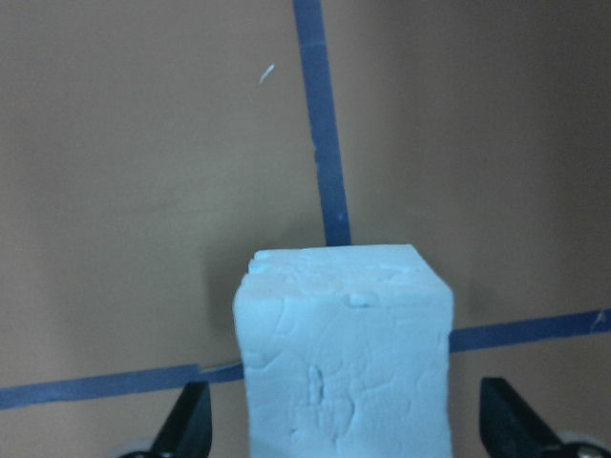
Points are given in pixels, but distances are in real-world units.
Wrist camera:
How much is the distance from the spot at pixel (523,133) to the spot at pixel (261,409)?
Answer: 5.3 inches
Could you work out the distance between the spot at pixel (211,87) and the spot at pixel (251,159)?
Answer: 1.2 inches
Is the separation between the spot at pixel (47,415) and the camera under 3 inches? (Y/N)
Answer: N
